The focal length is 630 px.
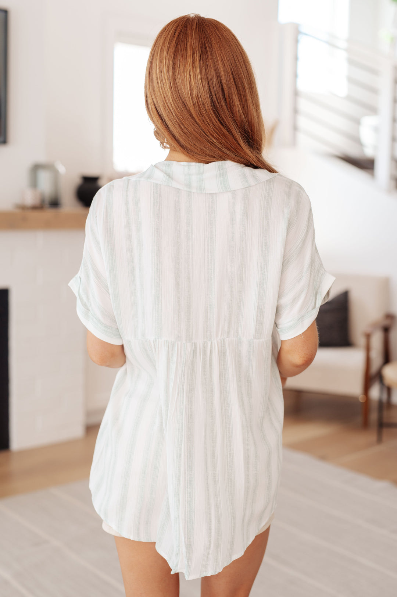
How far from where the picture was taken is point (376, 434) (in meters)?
3.77

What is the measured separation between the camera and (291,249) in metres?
0.94

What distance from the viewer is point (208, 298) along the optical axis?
0.94 m

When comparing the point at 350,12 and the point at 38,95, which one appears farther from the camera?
the point at 350,12

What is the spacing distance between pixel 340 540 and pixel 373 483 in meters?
0.63

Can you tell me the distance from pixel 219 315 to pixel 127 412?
22 cm

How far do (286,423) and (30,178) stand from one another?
2.11 metres

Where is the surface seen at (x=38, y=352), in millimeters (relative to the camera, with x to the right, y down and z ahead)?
(-884, 298, 3484)

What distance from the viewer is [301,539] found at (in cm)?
246

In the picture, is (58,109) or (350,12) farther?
(350,12)

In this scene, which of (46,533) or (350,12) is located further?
(350,12)

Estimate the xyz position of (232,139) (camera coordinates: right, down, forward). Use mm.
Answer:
(49, -232, 923)

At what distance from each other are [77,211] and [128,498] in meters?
2.68

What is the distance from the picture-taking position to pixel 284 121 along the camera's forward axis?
4.88m

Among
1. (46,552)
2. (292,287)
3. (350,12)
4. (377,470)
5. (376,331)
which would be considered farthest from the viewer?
(350,12)

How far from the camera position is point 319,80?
20.5ft

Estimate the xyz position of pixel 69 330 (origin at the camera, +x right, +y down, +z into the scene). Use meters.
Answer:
(-0.73, 0.18, 3.60)

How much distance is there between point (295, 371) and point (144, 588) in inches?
17.1

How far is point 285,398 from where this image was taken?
448 centimetres

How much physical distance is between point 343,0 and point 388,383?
185 inches

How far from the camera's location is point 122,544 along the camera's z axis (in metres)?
1.04

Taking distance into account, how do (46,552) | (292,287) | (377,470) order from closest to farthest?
(292,287), (46,552), (377,470)

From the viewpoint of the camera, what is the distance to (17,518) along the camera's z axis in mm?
2613
